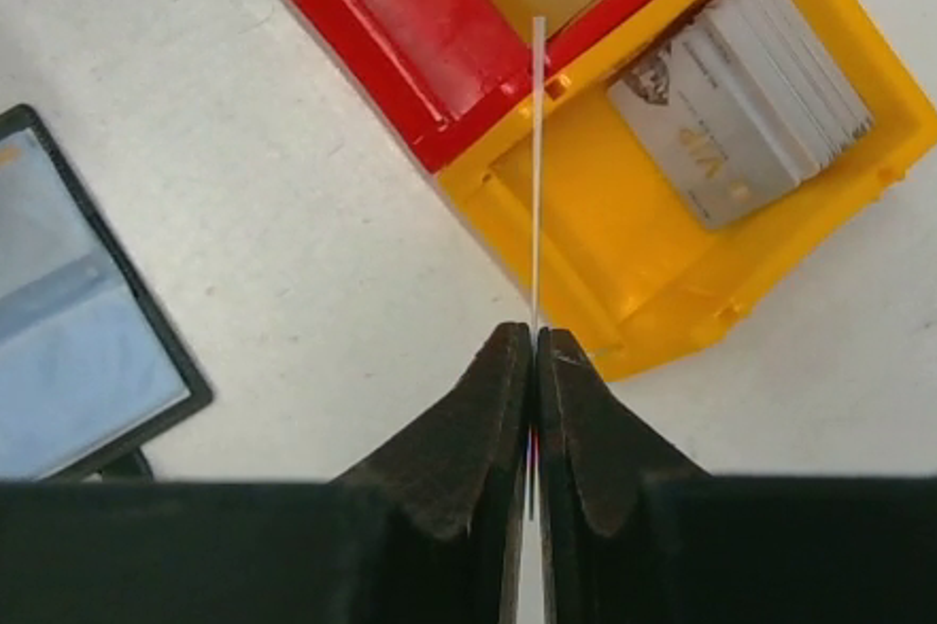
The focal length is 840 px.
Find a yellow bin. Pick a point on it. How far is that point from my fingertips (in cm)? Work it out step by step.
Where the fingertips would meet: at (531, 348), depth ≈ 14.9 cm
Yellow bin: at (649, 287), depth ≈ 40.5 cm
Forward = object depth - fingertip depth = 40.5 - 14.9 = 25.6 cm
Right of the fingertips ≈ 5.2 cm
Down from the fingertips ≈ 0.3 cm
Distance = √(forward² + right² + down²) = √(25.6² + 5.2² + 0.3²) = 26.1 cm
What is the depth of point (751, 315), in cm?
41.6
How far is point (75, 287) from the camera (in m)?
0.37
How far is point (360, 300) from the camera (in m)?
0.39
